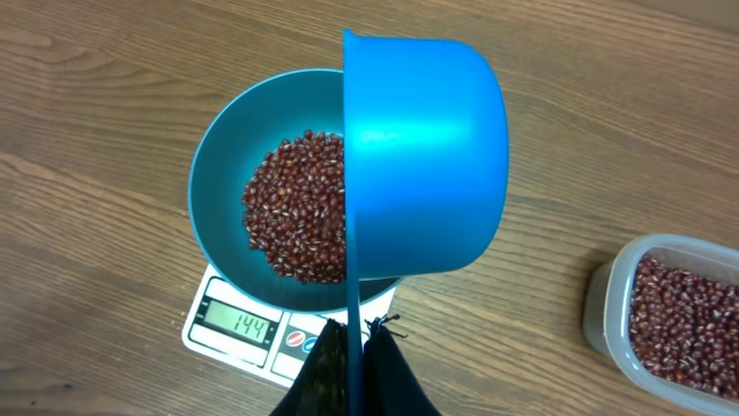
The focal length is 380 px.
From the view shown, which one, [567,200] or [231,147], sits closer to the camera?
[231,147]

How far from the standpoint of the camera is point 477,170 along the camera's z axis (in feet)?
0.310

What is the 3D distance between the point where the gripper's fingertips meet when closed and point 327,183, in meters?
0.204

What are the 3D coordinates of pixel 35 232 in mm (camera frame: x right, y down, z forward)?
(-297, 24, 332)

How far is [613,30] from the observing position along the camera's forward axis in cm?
40.1

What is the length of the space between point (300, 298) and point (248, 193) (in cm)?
9.7

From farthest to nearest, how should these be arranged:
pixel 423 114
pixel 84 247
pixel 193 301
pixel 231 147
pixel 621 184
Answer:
pixel 621 184
pixel 84 247
pixel 193 301
pixel 231 147
pixel 423 114

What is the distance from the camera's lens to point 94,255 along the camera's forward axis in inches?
12.97

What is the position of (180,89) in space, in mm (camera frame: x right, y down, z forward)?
(-184, -116, 369)

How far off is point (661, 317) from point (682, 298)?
0.025 metres

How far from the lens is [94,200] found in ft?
1.119

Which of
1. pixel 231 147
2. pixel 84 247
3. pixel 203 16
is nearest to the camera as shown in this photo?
pixel 231 147

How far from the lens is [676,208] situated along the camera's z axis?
357 millimetres

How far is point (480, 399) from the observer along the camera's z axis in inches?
12.33

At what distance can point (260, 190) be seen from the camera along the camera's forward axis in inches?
11.72

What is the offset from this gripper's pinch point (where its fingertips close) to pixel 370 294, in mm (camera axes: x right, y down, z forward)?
(3, 22, 146)

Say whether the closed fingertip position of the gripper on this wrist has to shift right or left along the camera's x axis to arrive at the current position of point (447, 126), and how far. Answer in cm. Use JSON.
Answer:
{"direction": "right", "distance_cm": 2.0}

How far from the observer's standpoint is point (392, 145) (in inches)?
3.54

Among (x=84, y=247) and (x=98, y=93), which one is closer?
(x=84, y=247)

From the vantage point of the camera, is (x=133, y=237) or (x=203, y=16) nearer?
(x=133, y=237)

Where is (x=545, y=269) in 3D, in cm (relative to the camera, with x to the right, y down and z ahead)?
(16.3, 5.8, 34.0)

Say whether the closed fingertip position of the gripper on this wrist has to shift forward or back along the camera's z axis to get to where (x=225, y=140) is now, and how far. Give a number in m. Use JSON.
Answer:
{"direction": "forward", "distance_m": 0.173}

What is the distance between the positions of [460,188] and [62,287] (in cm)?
37.4

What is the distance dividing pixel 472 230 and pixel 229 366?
28.6 cm

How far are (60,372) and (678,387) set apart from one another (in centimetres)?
47.4

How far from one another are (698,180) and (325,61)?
1.274ft

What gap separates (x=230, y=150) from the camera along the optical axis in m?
0.278
